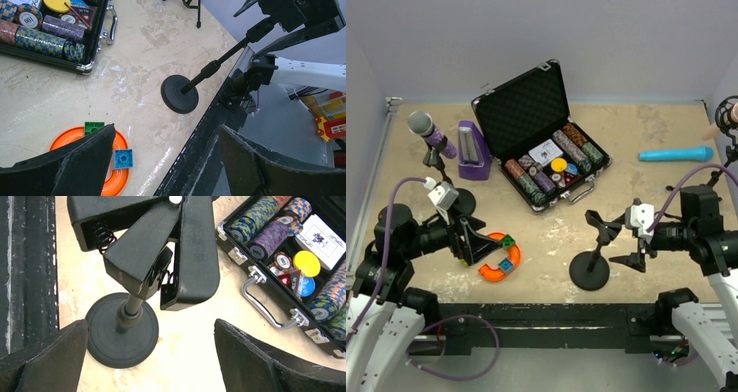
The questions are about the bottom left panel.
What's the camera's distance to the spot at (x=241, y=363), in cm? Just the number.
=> 10.8
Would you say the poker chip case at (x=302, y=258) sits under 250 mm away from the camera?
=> no
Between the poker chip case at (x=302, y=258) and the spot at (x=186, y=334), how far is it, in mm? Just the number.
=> 252
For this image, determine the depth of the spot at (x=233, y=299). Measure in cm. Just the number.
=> 41.6
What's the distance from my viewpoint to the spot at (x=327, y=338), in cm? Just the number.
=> 39.9
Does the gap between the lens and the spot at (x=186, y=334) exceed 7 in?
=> yes
